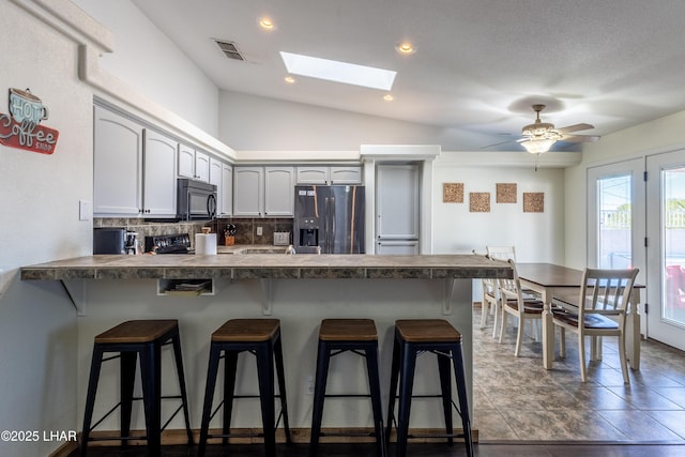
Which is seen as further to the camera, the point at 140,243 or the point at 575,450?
the point at 140,243

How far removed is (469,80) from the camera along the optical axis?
323 cm

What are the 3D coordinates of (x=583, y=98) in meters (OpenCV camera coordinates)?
(2.36, -1.27, 3.28)

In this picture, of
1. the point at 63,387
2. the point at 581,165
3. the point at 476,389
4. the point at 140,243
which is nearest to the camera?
the point at 63,387

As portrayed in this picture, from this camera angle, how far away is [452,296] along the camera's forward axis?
2.03 metres

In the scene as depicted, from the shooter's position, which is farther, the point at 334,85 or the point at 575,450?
the point at 334,85

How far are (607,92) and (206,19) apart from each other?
3.77 metres

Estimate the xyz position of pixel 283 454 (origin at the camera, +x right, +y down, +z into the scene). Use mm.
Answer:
(-343, 1303, 1935)

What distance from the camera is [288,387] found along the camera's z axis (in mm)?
2045

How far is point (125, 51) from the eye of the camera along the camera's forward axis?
304cm

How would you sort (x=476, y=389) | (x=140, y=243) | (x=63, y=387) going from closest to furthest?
(x=63, y=387)
(x=476, y=389)
(x=140, y=243)

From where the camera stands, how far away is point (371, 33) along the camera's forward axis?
2.70 m

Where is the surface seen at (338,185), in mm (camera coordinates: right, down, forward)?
(-50, -575, 4504)

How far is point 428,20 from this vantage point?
7.82 feet

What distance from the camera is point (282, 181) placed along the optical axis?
479cm

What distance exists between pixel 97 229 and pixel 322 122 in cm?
352

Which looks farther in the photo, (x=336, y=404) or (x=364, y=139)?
(x=364, y=139)

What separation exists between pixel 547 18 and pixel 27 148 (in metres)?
3.06

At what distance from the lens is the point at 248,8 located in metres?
2.74

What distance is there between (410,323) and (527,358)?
2196 mm

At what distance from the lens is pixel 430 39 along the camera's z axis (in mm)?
2613

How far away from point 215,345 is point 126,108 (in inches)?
73.9

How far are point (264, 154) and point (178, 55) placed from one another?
4.96ft
